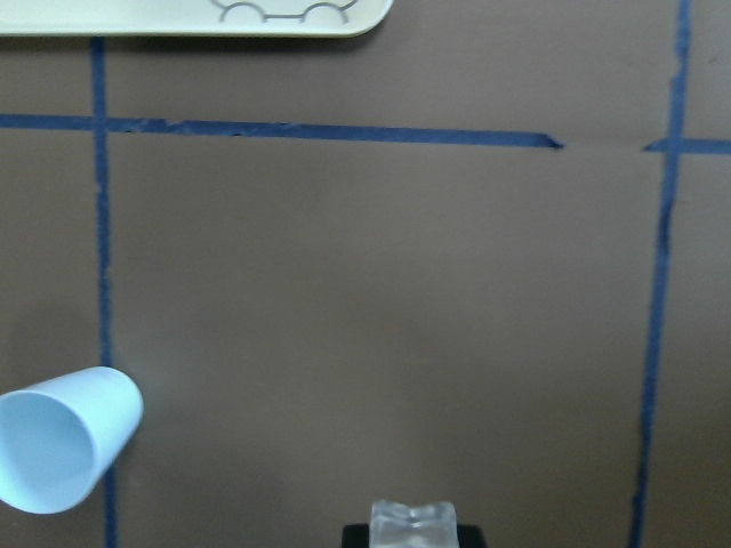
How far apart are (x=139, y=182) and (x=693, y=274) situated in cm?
39.4

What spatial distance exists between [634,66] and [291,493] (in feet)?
1.27

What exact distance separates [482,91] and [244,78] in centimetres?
16.2

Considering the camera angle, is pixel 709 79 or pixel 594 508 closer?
pixel 709 79

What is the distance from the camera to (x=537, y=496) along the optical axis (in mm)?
390

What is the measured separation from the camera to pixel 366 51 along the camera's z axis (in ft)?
1.17

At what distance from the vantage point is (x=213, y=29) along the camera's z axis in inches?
13.86

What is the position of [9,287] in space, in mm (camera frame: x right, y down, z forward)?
(-262, 11, 387)

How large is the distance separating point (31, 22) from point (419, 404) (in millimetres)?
382

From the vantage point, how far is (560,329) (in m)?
0.38

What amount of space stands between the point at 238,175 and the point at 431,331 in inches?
6.93

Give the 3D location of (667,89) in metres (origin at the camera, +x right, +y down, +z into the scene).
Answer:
(0.202, -0.123, 0.354)

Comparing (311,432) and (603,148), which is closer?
(603,148)

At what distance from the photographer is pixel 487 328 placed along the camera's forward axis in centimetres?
37.8

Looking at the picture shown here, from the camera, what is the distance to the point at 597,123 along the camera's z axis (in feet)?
1.17

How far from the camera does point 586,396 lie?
0.38 metres

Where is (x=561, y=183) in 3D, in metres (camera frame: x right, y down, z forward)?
(0.134, -0.061, 0.364)

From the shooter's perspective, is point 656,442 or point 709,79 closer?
point 709,79

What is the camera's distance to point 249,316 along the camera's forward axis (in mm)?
383

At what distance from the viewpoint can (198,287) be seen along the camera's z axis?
0.38m

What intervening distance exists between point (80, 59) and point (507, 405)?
0.39m
